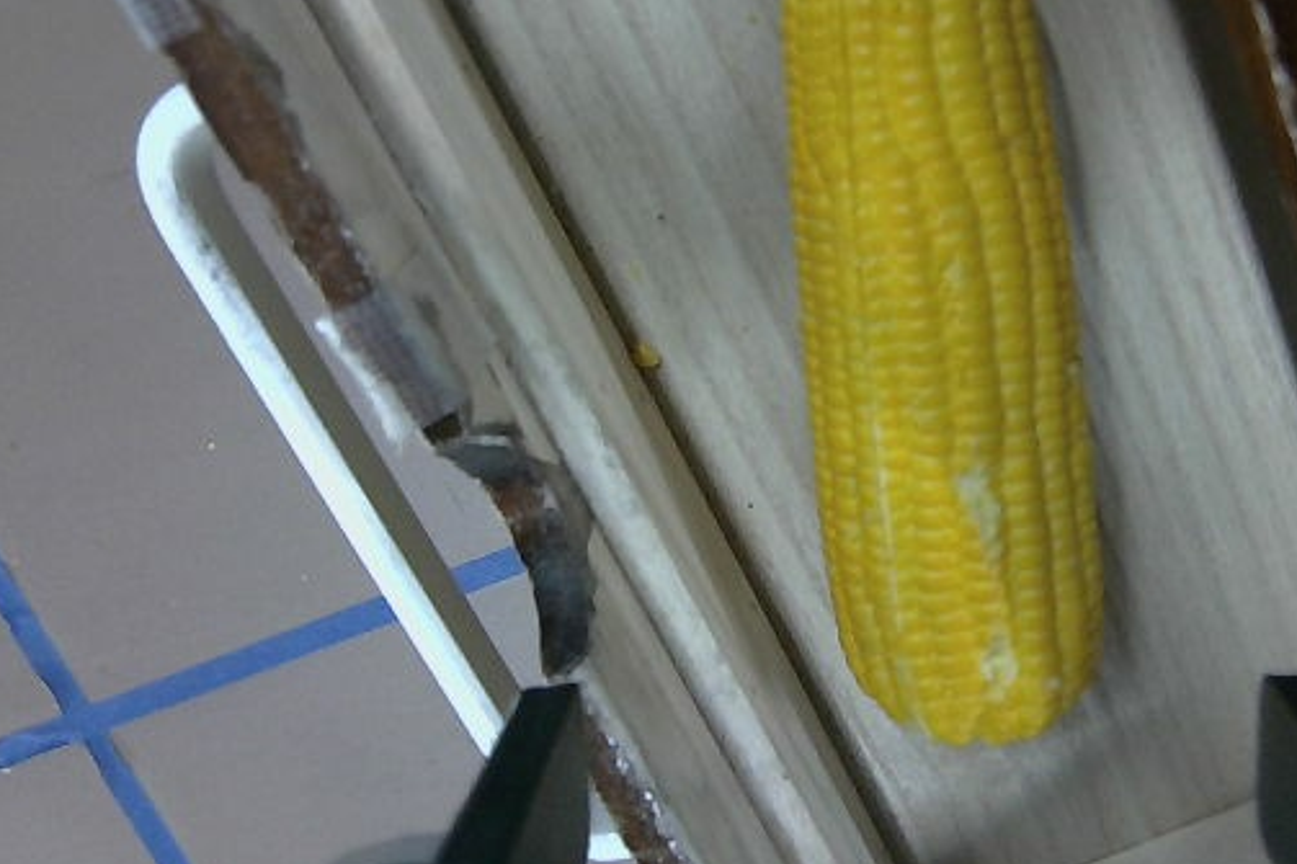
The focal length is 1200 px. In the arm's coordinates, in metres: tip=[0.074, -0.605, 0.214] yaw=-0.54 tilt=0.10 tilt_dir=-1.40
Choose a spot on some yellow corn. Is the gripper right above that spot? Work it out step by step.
Yellow corn: at (950, 421)
Where the gripper would land: (874, 555)
Gap right in the image ≈ 0.013 m
Gap up in the image ≈ 0.025 m
Image right, in the arm's axes = (cos(yaw), sin(yaw)) = (cos(-0.54), sin(-0.54)) = (0.858, -0.514)
Image up, in the arm's axes = (-sin(yaw), cos(yaw)) = (0.514, 0.858)
Move = gap right × image right + gap up × image up = 0.013 × (0.858, -0.514) + 0.025 × (0.514, 0.858) = (0.024, 0.015) m
Goal = tip + move = (0.074, -0.605) + (0.024, 0.015) = (0.098, -0.590) m
Length of the move = √(0.024² + 0.015²) = 0.028 m
Lined up (within 0.02 m)? 0.028 ≥ 0.02, so no
